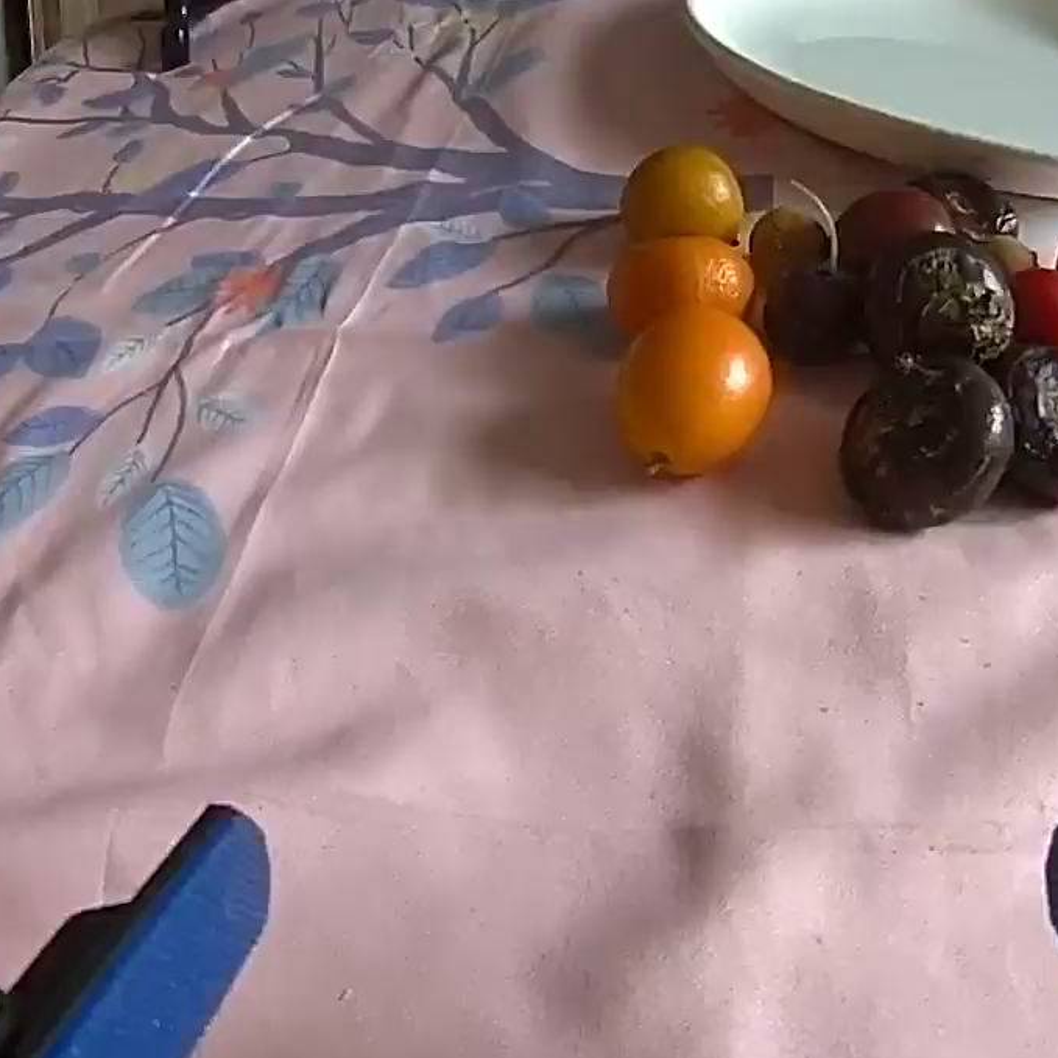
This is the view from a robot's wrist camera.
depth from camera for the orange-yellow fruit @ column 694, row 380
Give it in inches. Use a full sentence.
The z-distance from the camera to the orange-yellow fruit @ column 694, row 380 is 8.4 inches.
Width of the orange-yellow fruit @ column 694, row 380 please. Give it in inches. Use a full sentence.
The real-world width of the orange-yellow fruit @ column 694, row 380 is close to 1.4 inches.
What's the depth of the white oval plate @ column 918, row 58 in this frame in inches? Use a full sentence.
From where the picture was taken, the white oval plate @ column 918, row 58 is about 15.6 inches away.
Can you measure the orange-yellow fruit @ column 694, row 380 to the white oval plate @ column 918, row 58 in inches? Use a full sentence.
The straight-line distance between the orange-yellow fruit @ column 694, row 380 and the white oval plate @ column 918, row 58 is 11.3 inches.
